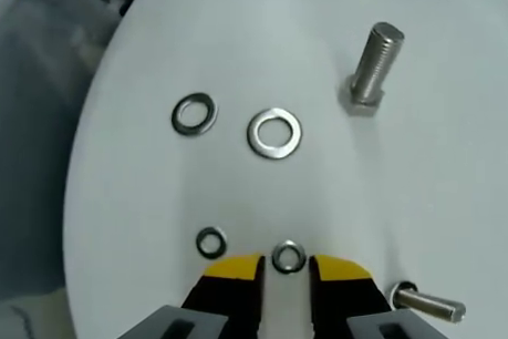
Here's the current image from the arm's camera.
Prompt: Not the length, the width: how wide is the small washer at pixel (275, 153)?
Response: Approx. 3.5 centimetres.

